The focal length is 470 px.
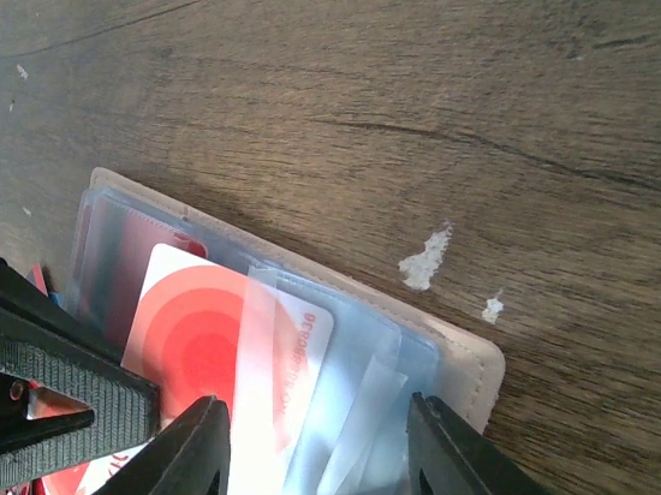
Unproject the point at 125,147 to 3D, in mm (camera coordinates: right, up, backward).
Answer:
(-76, 37, -171)

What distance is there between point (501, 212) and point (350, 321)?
0.129 feet

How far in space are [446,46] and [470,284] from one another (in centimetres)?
5.0

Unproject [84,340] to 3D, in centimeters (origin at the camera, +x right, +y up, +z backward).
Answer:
(-7.1, -2.7, -13.0)

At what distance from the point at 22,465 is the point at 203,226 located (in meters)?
0.080

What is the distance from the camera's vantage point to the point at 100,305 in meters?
0.162

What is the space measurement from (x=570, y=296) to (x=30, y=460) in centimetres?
13.5

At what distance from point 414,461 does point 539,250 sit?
0.049 meters

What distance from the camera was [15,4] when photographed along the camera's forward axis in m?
0.234

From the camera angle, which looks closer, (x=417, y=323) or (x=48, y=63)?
(x=417, y=323)

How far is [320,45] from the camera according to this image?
11.9 centimetres

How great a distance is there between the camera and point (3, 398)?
0.469 ft

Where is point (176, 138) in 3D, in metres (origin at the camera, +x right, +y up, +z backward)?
(-0.051, 0.036, -0.154)

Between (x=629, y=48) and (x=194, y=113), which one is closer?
(x=629, y=48)

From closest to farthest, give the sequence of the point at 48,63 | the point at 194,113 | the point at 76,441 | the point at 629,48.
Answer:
the point at 629,48, the point at 76,441, the point at 194,113, the point at 48,63

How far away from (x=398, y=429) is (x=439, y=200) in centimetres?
4.9

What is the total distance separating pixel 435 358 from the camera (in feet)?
0.315

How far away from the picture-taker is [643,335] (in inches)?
3.11

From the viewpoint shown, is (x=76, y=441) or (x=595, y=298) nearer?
(x=595, y=298)

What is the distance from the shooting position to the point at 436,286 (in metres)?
0.100

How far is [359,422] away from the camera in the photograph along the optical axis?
103 mm

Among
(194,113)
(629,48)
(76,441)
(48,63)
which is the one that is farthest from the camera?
(48,63)

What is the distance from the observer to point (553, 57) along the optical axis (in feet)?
0.288
